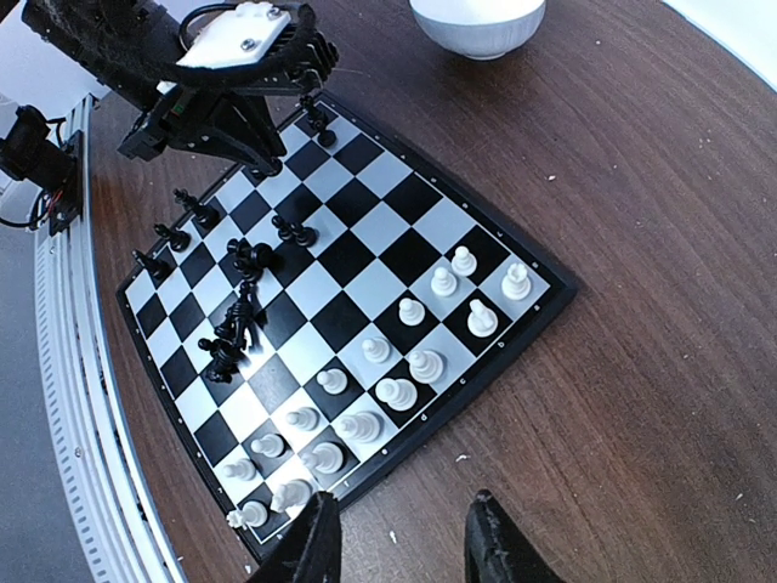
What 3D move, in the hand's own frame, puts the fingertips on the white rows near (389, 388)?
0.2 in left; 2.5 in down; 5.2 in forward.
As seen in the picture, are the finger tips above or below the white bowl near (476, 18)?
Below.
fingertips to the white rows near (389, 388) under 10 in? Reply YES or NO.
YES.
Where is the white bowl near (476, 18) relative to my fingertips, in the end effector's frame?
2.4 in right; 6.8 in up; 10.8 in forward.
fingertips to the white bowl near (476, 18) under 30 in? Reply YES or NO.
YES.
